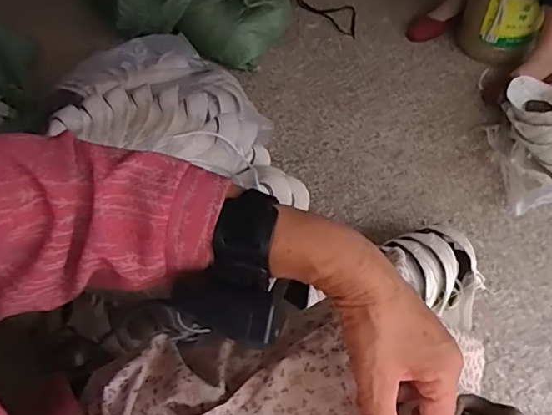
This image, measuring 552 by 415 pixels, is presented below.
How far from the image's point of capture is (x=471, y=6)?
113.8 centimetres

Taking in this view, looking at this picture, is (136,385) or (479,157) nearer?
(136,385)

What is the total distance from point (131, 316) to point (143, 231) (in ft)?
1.496

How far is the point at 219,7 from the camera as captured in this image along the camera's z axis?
106.9 cm

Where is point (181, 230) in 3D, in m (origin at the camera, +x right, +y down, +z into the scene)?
(-0.057, 0.013, 0.292)

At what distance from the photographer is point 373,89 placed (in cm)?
116.0

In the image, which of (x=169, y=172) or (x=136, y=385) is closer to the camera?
(x=169, y=172)

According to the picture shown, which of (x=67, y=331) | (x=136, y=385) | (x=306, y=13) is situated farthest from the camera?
(x=306, y=13)

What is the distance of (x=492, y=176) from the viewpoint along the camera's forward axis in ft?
3.381

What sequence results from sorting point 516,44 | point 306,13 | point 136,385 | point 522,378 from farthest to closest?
1. point 306,13
2. point 516,44
3. point 522,378
4. point 136,385

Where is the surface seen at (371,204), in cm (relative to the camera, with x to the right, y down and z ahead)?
(20.3, -0.8, 99.4)

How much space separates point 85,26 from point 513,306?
3.782ft

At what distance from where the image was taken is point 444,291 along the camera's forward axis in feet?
2.578

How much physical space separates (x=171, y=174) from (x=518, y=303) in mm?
789

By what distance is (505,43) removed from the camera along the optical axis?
115.3 cm

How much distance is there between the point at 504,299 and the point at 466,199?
22.7 centimetres

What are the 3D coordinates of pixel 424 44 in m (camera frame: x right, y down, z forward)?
(0.397, -0.433, 1.234)

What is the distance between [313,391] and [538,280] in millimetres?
695

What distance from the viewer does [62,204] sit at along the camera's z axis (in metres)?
0.281

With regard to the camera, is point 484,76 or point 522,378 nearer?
point 522,378

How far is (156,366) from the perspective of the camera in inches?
15.95

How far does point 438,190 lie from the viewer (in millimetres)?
1011

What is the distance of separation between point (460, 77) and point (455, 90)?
0.051 meters
